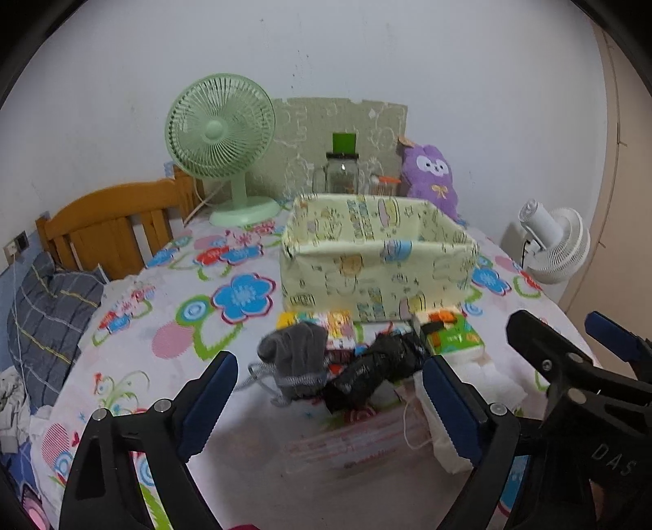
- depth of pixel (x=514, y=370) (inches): 8.0
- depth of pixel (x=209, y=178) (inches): 16.4
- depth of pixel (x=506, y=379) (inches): 7.0
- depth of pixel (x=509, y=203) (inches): 26.5
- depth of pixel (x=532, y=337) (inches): 3.1
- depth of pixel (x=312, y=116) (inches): 20.8
